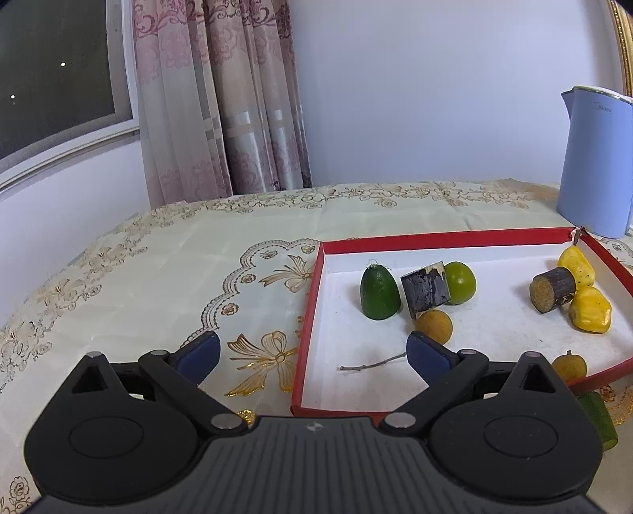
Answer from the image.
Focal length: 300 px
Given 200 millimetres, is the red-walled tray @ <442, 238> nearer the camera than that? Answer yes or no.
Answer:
no
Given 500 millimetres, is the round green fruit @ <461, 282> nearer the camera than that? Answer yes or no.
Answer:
yes
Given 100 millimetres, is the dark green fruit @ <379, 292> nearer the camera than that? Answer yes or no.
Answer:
no
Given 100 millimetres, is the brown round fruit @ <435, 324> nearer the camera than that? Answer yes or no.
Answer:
no
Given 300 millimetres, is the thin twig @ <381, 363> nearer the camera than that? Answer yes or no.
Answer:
yes
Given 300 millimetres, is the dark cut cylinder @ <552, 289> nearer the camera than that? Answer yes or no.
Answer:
yes
